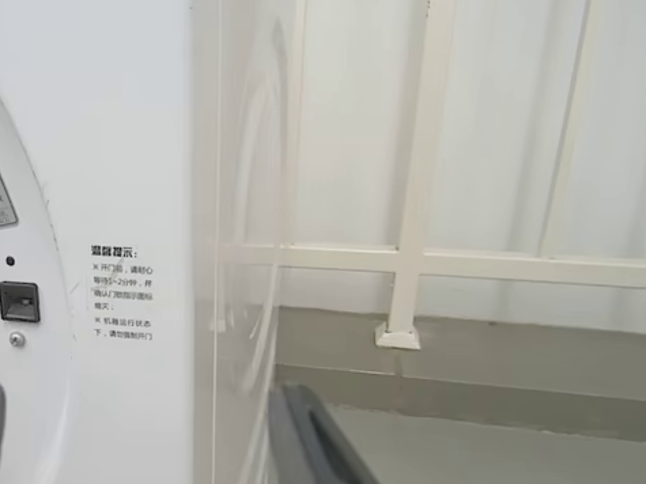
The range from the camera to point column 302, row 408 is 0.102 m.
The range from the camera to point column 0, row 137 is 0.297 m.
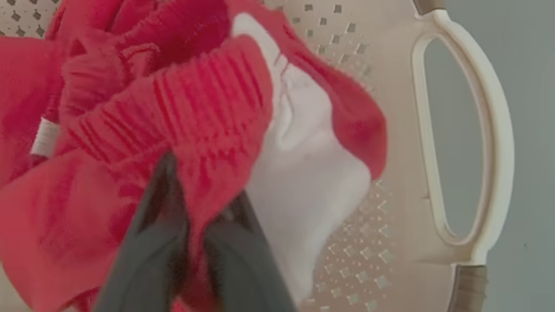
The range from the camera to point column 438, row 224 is 0.223 m.
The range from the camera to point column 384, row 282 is 0.235 m.
